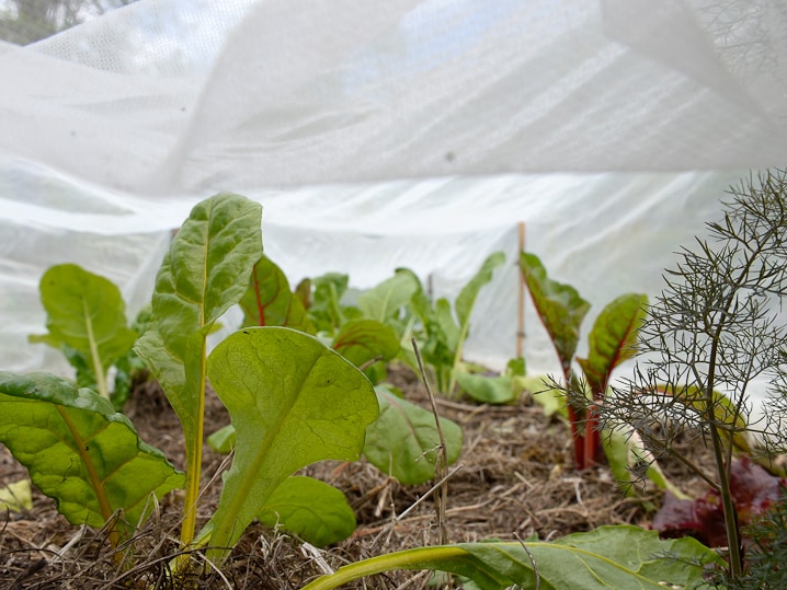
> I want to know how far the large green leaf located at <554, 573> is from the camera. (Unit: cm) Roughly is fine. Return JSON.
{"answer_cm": 40}
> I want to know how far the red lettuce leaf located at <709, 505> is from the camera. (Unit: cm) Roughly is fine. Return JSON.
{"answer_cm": 53}
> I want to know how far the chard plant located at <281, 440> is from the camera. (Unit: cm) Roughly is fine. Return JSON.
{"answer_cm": 41}
